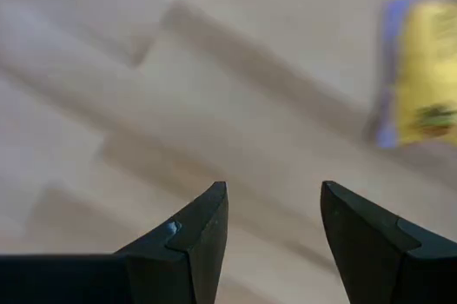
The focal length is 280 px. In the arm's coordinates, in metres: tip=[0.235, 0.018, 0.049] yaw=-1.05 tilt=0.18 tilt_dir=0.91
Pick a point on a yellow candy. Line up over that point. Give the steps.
Yellow candy: pixel (452, 73)
Going straight down, the gripper lands at: (279, 160)
Gap right in the image ≈ 0.086 m
Gap up in the image ≈ 0.050 m
Image right, in the arm's axes = (cos(yaw), sin(yaw)) = (cos(-1.05), sin(-1.05)) = (0.498, -0.867)
Image up, in the arm's axes = (-sin(yaw), cos(yaw)) = (0.867, 0.498)
Move = gap right × image right + gap up × image up = 0.086 × (0.498, -0.867) + 0.050 × (0.867, 0.498) = (0.086, -0.050) m
New position = tip + move = (0.235, 0.018) + (0.086, -0.050) = (0.321, -0.032) m
Length of the move = √(0.086² + (-0.050)²) = 0.099 m
Lined up to begin with (within 0.02 m)? 0.099 ≥ 0.02, so no
